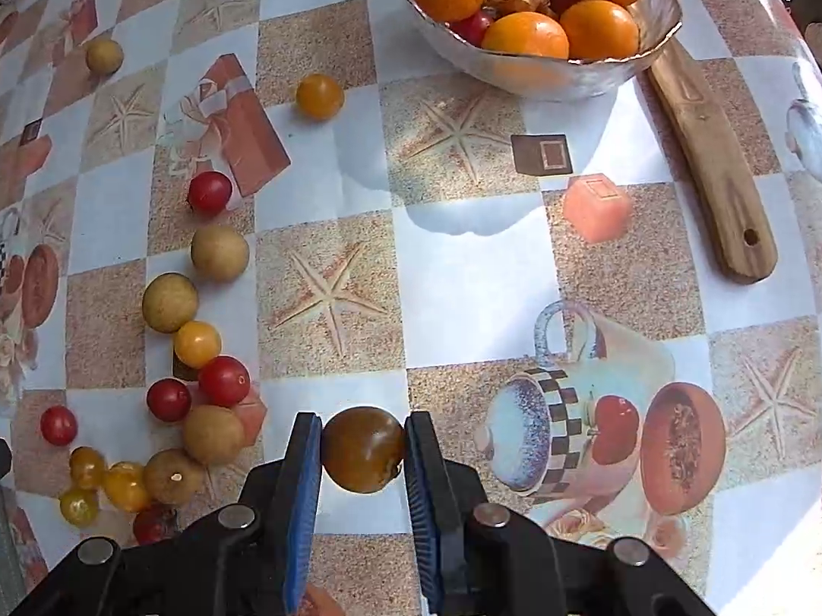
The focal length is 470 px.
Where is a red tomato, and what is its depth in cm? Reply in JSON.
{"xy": [221, 380], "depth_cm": 18.1}
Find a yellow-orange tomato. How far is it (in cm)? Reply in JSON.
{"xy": [124, 479], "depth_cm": 18.3}
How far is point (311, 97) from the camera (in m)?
0.19
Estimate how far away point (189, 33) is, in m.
0.24
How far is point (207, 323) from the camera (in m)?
0.20
